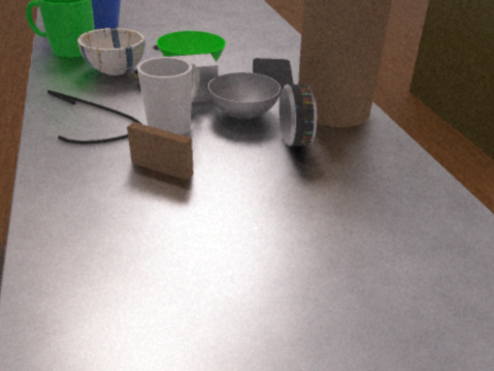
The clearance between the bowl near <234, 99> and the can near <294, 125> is 16 mm.
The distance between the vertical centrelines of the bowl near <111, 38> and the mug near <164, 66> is 233 mm.
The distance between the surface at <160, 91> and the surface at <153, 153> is 94 mm.
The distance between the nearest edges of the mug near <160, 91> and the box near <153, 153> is 59 mm.
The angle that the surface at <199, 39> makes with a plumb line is 26°.
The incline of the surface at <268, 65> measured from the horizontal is 0°.
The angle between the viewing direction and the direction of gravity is 55°.
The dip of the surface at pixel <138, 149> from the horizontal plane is 90°.
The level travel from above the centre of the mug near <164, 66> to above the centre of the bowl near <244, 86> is 121 mm.
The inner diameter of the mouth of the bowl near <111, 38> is 99 mm.
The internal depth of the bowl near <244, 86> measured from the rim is 42 mm.
